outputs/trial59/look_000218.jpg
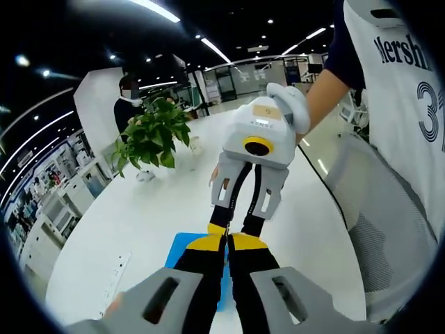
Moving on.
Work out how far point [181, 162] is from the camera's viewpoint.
about 74.2 centimetres
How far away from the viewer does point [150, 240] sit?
about 34.9 centimetres
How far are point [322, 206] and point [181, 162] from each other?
about 65.9 centimetres
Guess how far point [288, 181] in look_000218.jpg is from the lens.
about 42.7 centimetres
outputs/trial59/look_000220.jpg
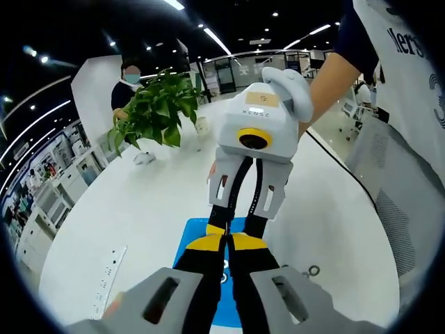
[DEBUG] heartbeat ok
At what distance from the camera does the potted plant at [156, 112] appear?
about 38.9 centimetres
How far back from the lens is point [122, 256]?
about 23.2 centimetres
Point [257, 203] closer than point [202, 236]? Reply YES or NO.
YES
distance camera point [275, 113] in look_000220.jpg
about 9.5 centimetres
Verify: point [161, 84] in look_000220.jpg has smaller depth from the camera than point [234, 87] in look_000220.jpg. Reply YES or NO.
YES
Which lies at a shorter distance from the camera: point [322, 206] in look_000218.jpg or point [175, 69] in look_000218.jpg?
point [322, 206] in look_000218.jpg
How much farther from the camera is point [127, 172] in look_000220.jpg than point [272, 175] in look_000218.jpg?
41.4 centimetres
